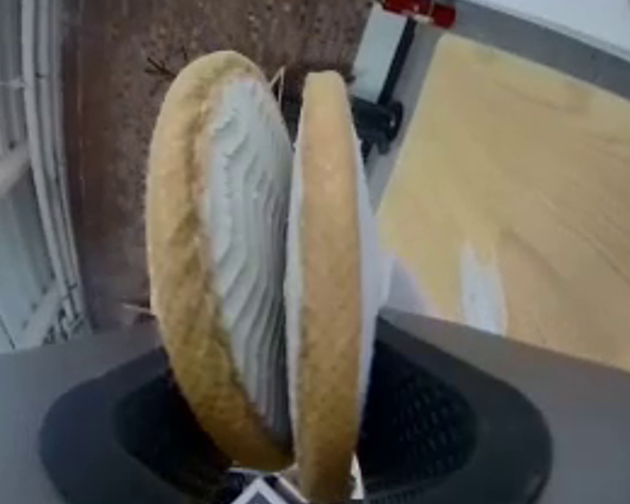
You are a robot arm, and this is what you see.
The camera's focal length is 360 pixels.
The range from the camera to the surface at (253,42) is 215.3 cm.
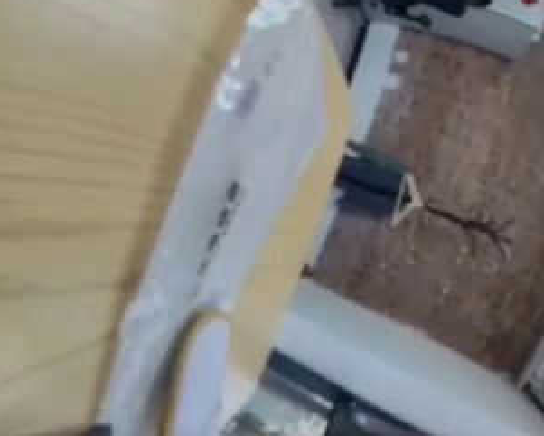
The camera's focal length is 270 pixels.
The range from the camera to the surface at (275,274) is 36.4 cm.
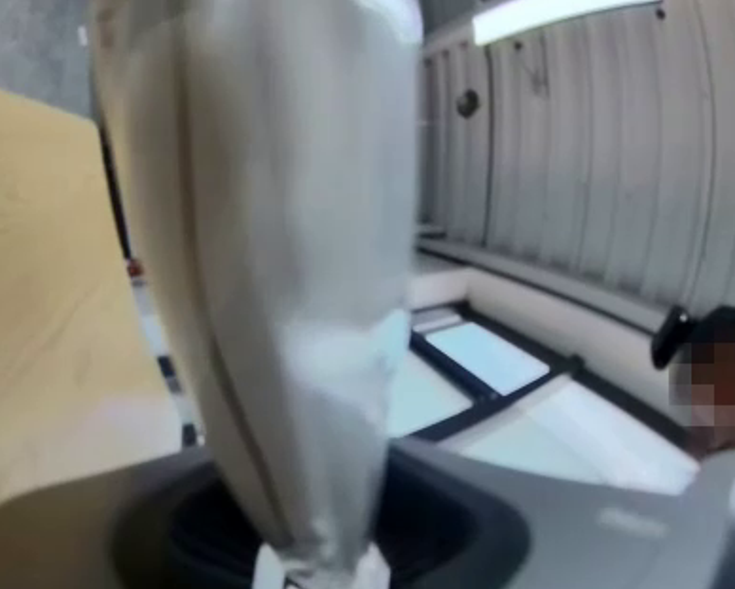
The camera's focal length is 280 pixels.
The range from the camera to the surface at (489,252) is 216.6 cm.
